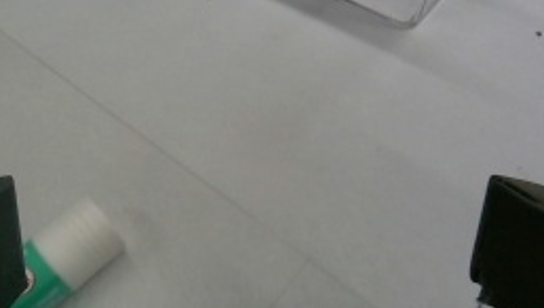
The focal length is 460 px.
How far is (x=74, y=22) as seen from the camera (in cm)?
24.9

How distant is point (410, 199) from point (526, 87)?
0.09m

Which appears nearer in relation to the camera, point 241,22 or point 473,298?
point 473,298

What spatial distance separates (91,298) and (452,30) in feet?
0.71

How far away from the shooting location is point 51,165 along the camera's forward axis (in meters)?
0.20

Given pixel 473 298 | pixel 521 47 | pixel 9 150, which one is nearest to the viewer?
pixel 473 298

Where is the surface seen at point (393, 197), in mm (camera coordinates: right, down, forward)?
(49, 18, 200)

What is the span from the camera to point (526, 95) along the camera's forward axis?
0.759ft

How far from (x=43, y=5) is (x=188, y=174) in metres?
0.15

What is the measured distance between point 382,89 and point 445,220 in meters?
0.07

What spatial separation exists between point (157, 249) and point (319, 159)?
0.08 metres

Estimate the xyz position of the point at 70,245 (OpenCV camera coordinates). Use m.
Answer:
(-0.072, 0.033, 0.155)

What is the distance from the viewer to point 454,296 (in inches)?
7.06

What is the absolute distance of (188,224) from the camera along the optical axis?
188mm

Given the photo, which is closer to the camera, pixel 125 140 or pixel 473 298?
pixel 473 298

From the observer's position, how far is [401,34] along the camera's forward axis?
0.820 feet

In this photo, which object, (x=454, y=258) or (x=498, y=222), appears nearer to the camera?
(x=498, y=222)

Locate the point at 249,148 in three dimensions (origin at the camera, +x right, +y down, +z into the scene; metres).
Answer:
(-0.011, -0.002, 0.209)

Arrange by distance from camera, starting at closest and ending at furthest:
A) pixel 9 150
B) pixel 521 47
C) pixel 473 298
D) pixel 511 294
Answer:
pixel 511 294 < pixel 473 298 < pixel 9 150 < pixel 521 47

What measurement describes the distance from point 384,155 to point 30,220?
15.7 centimetres

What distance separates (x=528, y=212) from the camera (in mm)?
85

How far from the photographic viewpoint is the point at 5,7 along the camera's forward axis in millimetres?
254

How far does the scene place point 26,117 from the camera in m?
0.21
